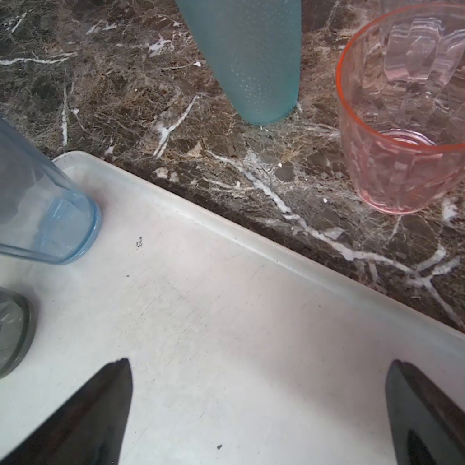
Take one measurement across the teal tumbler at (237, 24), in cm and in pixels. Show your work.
Physical size ≈ 7.2 cm
Opposite edges: (187, 24), (300, 24)
Size in the image = 300 − 187 = 113 px
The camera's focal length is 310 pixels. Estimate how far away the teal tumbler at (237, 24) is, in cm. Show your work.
Depth = focal length × physical size ÷ size in the image = 310 × 7.2 ÷ 113 = 19.8 cm
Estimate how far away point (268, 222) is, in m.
0.228
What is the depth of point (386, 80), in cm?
18.6
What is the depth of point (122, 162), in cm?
28.6
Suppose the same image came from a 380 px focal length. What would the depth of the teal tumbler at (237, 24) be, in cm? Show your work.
Depth = focal length × physical size ÷ size in the image = 380 × 7.2 ÷ 113 = 24.2 cm
